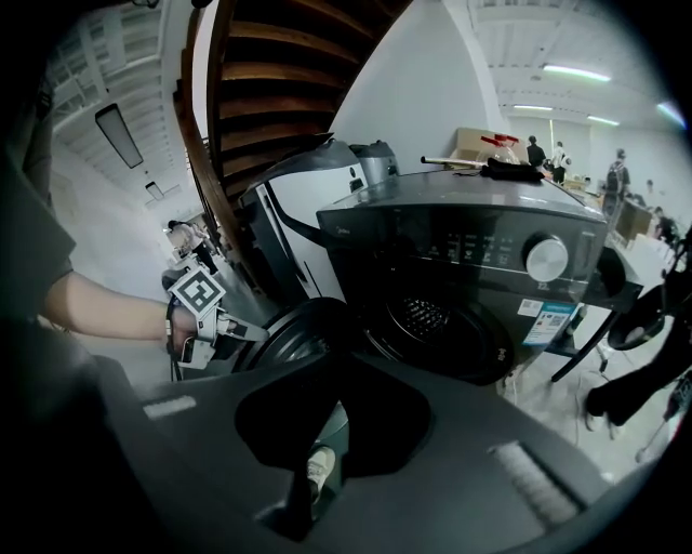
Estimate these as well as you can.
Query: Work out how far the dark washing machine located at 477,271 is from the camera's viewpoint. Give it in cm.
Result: 21.7
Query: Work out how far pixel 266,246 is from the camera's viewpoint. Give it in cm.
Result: 91.4
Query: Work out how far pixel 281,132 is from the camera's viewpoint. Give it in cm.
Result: 117.6
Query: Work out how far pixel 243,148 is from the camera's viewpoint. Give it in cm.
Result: 105.2
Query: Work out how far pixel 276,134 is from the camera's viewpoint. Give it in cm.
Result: 115.0
